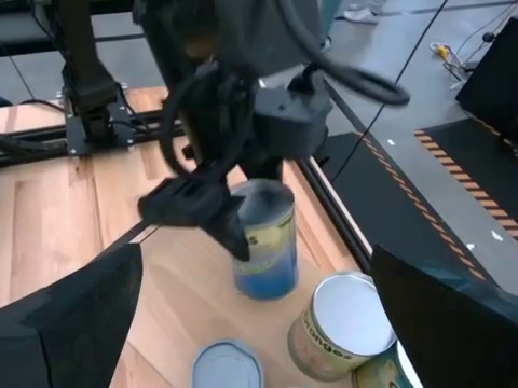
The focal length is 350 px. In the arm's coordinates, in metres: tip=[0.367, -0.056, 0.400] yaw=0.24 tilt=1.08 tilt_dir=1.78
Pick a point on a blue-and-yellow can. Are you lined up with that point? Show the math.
Blue-and-yellow can: pixel (267, 253)
Spot straight below the gripper: below the picture
Error right in the picture ≈ 0.031 m
Error up in the picture ≈ 0.108 m
Picture right, in the arm's axes = (cos(yaw), sin(yaw)) = (cos(0.24), sin(0.24)) = (0.971, 0.238)
Picture up, in the arm's axes = (-sin(yaw), cos(yaw)) = (-0.238, 0.971)
Move = error right · picture right + error up · picture up = 0.031 · (0.971, 0.238) + 0.108 · (-0.238, 0.971) = (0.004, 0.112) m
Target = tip + move = (0.367, -0.056) + (0.004, 0.112) = (0.371, 0.056) m
Distance to move = √(0.004² + 0.112²) = 0.112 m
Lined up (within 0.02 m)? 0.112 ≥ 0.02, so no
